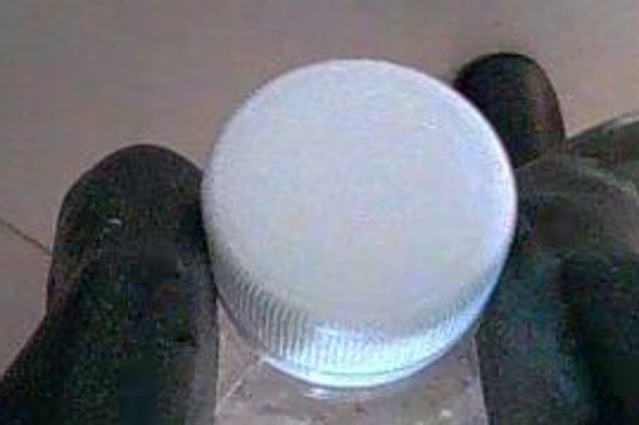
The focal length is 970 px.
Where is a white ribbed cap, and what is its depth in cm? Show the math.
Position in the image: (357, 191)
Edges: (205, 223), (514, 223)
Size in pixels = 514 - 205 = 309 px
Real size ≈ 2.7 cm
Distance from the camera = focal length · real size / size in pixels = 970 · 2.7 / 309 = 8.5 cm
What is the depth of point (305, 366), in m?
0.088
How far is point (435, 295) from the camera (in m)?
0.081
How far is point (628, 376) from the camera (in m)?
0.067
